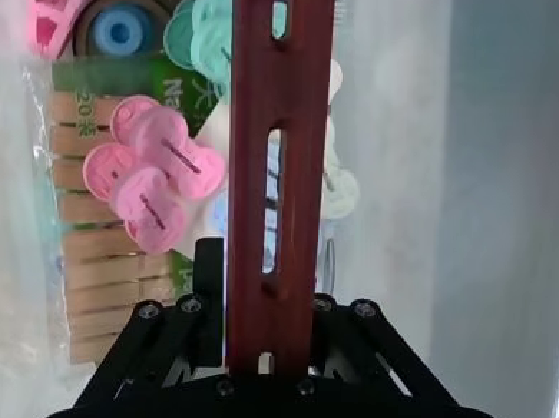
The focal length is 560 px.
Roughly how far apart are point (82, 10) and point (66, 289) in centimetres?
12.6

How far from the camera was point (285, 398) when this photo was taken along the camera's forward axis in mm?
121

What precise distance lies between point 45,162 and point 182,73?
0.242 feet

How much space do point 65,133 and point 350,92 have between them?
0.458 feet

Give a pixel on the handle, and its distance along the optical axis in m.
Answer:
(284, 96), 0.125 m

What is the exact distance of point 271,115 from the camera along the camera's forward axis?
0.126 m

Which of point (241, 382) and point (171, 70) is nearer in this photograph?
point (241, 382)

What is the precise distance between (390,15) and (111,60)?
0.133 metres

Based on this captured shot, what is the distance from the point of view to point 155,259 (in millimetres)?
251

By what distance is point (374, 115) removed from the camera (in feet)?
0.944

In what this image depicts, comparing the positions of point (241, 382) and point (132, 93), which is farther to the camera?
point (132, 93)

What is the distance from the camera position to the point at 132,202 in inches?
8.61

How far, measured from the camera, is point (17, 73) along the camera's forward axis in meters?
0.251

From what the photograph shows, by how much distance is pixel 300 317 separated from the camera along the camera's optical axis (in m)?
0.142

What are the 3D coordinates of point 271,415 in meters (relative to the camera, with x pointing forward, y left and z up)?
(0.117, 0.002, -0.043)

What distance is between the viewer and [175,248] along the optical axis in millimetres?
247

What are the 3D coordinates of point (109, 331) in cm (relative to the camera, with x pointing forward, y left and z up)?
(25.9, 8.0, -5.8)
